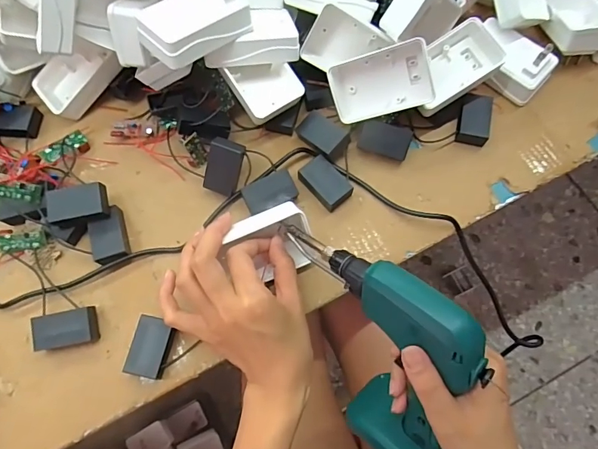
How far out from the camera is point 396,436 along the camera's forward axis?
0.36 metres

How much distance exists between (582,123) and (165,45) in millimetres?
408

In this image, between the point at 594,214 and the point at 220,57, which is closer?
the point at 220,57

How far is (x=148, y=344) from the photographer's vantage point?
1.181 ft

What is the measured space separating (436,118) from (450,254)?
77.6 centimetres

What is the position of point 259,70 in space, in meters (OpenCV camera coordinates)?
(-0.039, -0.153, 0.426)

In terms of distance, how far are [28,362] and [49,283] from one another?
0.222 ft

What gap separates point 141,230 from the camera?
0.41 meters

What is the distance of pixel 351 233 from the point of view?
1.331ft

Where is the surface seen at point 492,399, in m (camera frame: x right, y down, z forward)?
(0.131, 0.118, 0.291)

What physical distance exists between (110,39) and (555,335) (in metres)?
1.14

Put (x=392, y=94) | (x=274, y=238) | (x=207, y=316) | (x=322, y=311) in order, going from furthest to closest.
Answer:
1. (x=322, y=311)
2. (x=392, y=94)
3. (x=274, y=238)
4. (x=207, y=316)

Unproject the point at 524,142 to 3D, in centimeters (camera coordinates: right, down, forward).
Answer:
(22.7, -8.2, 43.1)

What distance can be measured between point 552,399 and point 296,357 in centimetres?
96.0

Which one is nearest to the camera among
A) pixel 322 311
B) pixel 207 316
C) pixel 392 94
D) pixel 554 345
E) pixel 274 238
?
pixel 207 316

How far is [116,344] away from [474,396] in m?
0.29

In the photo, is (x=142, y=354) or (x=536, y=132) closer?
(x=142, y=354)

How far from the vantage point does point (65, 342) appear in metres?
0.36

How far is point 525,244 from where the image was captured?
114.7 cm

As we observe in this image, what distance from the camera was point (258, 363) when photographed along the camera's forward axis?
338mm

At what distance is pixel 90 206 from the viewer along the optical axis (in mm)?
375

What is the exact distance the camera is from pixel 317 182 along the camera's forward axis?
0.40 meters

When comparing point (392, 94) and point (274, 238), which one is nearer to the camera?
point (274, 238)
